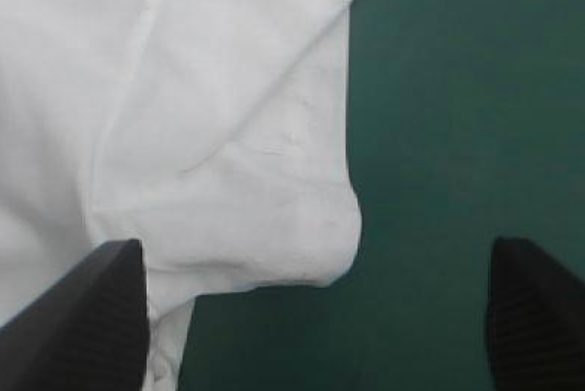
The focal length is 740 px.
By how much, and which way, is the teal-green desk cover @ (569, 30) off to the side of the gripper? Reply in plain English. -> The left-right offset of the teal-green desk cover @ (569, 30) with respect to the end effector is 9.9 cm to the right.
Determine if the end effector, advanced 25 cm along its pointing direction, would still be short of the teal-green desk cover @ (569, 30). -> No
